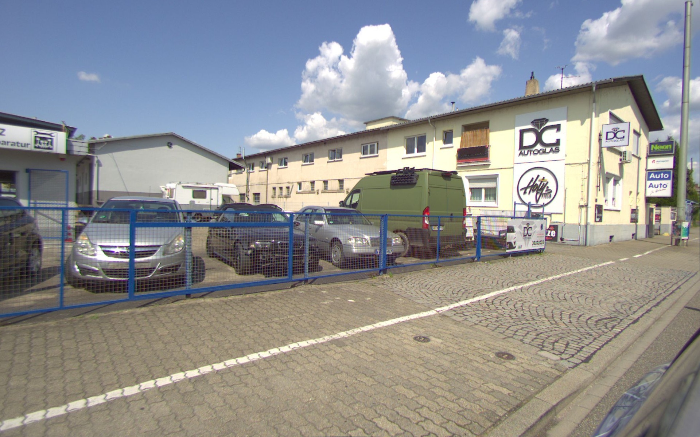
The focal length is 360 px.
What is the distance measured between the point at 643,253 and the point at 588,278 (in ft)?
28.7

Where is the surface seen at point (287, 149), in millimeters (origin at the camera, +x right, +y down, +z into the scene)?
(-5977, -6435, 37344)

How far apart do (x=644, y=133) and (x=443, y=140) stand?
40.3 feet

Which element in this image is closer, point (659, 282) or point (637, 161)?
point (659, 282)

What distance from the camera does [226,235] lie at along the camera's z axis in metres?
5.35

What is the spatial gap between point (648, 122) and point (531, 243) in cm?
1757

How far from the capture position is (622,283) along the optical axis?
7780 mm

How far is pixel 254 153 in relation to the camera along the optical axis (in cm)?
4171

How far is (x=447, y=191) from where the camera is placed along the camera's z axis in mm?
10730

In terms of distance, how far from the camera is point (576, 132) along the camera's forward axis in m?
17.3

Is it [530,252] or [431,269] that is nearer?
[431,269]

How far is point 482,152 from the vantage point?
20.7 m

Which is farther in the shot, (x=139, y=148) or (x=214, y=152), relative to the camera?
(x=214, y=152)

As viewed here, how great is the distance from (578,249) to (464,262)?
7.58 meters

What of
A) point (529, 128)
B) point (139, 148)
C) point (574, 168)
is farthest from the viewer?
point (139, 148)

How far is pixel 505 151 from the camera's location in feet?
65.5

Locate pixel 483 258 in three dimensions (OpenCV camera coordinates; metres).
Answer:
(4.14, 1.28, 10.81)

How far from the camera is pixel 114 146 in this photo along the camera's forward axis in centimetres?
2889

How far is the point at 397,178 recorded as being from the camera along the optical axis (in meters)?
10.9

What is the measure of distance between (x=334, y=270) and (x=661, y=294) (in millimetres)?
6392

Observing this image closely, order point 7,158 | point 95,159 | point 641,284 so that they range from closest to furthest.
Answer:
point 641,284
point 7,158
point 95,159

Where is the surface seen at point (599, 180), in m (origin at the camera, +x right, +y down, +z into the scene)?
(11.71, -1.50, 16.69)

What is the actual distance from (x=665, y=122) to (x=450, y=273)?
24.8 m
